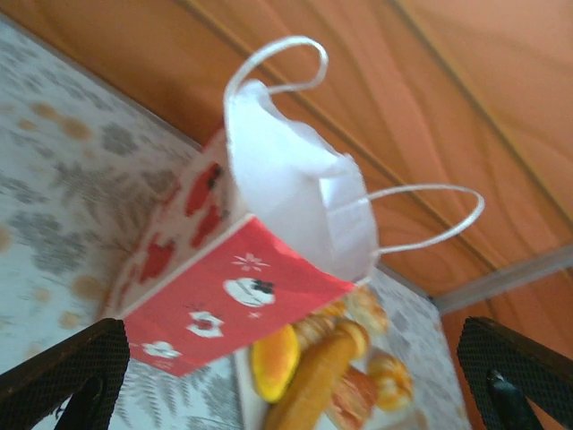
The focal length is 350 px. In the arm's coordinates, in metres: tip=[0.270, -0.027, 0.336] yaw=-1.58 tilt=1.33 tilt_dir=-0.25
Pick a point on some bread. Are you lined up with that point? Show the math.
Bread: at (318, 376)
Spot straight below the gripper: below the picture
Error right in the picture ~ 0.287 m
Error up in the picture ~ 0.124 m
Picture right, in the arm's axes = (cos(yaw), sin(yaw)) = (cos(-1.58), sin(-1.58)) = (-0.009, -1.000)
Picture up, in the arm's axes = (-sin(yaw), cos(yaw)) = (1.000, -0.009)
Move = error right * picture right + error up * picture up = 0.287 * (-0.009, -1.000) + 0.124 * (1.000, -0.009) = (0.121, -0.288) m
Target = tip + move = (0.270, -0.027) + (0.121, -0.288) = (0.391, -0.315) m
Distance to move = sqrt(0.121**2 + (-0.288)**2) = 0.312 m
Lined up (within 0.02 m)? 0.312 >= 0.02, so no
